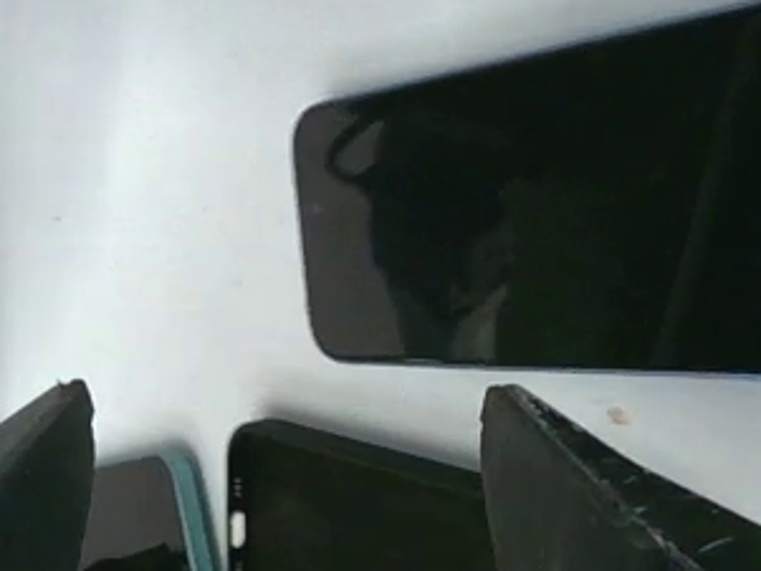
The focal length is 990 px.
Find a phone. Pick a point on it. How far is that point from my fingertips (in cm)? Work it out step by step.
Where the fingertips would meet: pixel (286, 404), depth ≈ 14.9 cm
Phone: pixel (640, 198), depth ≈ 20.2 cm
Ahead = object depth - fingertip depth = 20.2 - 14.9 = 5.3 cm
Right of the fingertips ≈ 7.2 cm
Down from the fingertips ≈ -3.6 cm
Straight-line distance = sqrt(ahead^2 + right^2 + down^2) = sqrt(5.3^2 + 7.2^2 + (-3.6)^2) = 9.6 cm
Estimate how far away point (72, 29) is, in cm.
38.5
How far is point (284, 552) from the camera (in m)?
0.306
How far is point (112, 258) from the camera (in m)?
0.377
